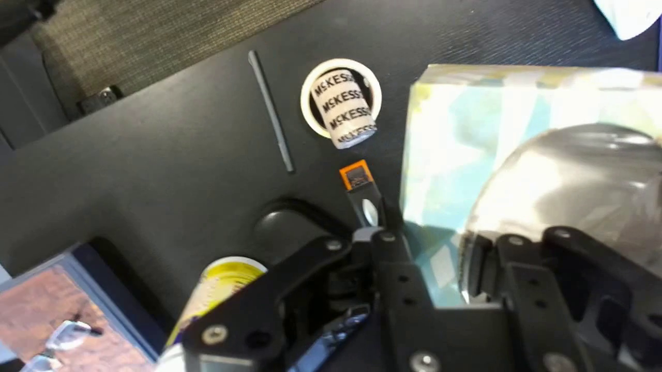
How far into the scene is point [44, 85], counting from the camera? In cm, please.
108.4 cm, roughly.
Compute the depth of point [23, 192] in camera coordinates. In cm, please.
49.3 cm, roughly.
Could you estimate how far point [620, 37] is from the camera? In cm, please.
About 45.3 cm.
Find the distance between point [96, 196] and the camera. In cm, please.
49.8 cm from the camera.
Could you check which is nearer to the camera, point [76, 66] or point [276, 196]?
Going with point [276, 196].
Give me the depth of point [616, 59]. In cm, please.
Estimated at 47.1 cm.
